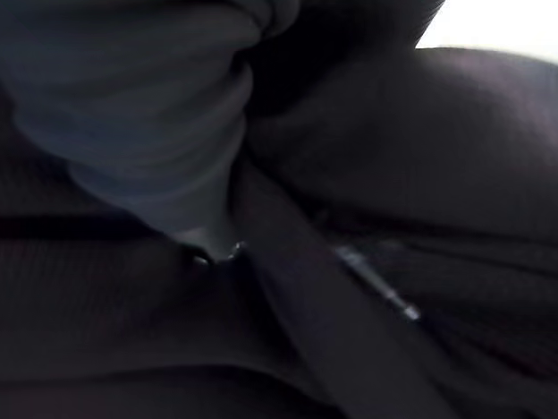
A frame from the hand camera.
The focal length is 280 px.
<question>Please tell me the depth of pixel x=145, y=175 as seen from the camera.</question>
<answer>6.7 cm</answer>
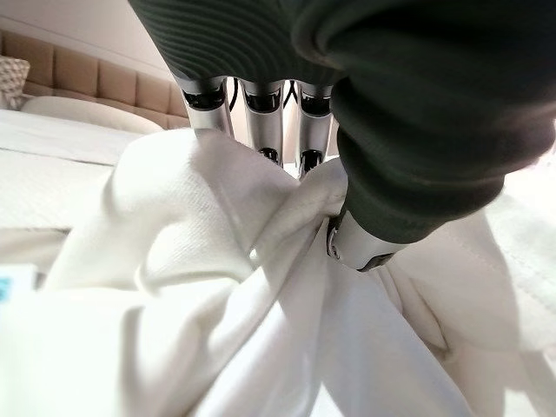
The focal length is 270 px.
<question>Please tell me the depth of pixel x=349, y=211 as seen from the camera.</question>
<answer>7.3 cm</answer>
